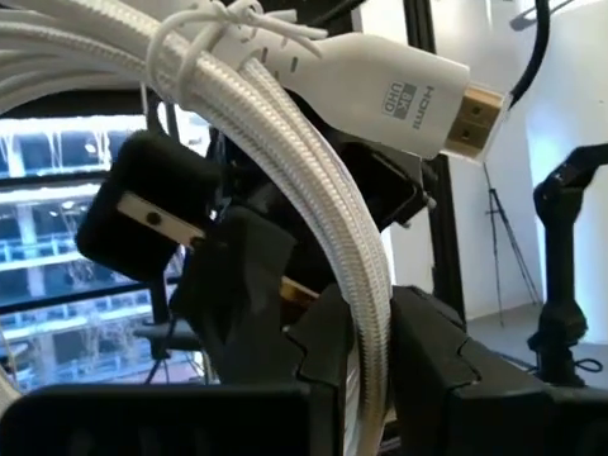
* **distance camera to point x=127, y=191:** 179 mm.
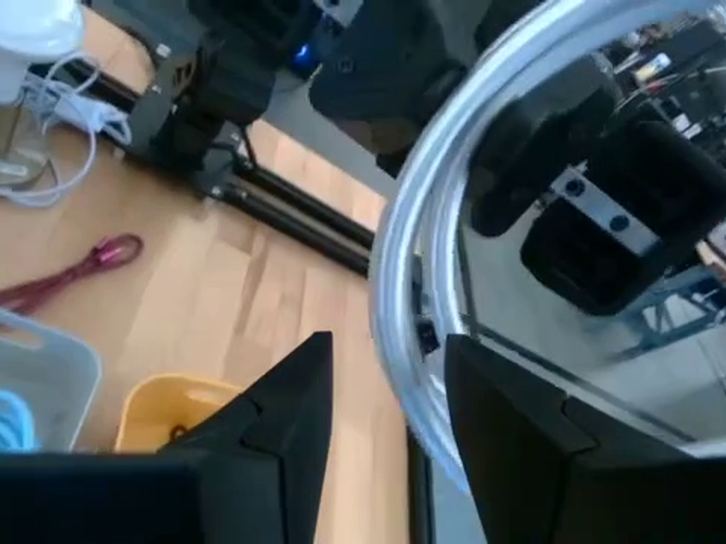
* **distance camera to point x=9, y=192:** 414 mm.
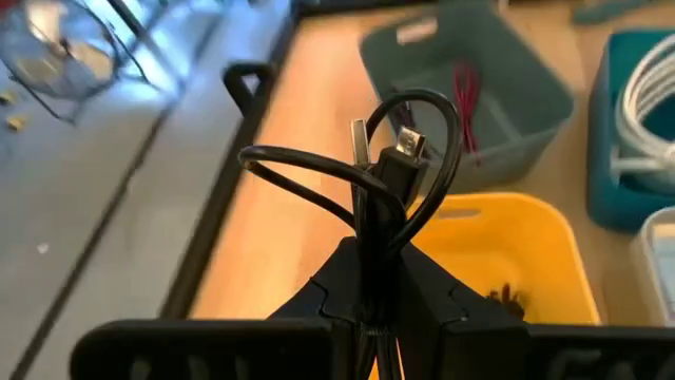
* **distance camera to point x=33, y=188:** 1834 mm.
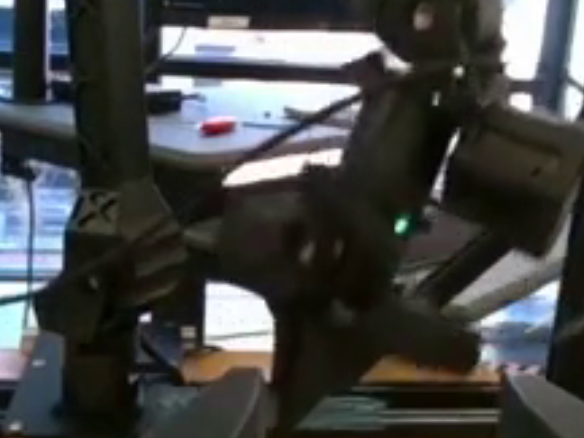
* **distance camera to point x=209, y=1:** 1014 mm.
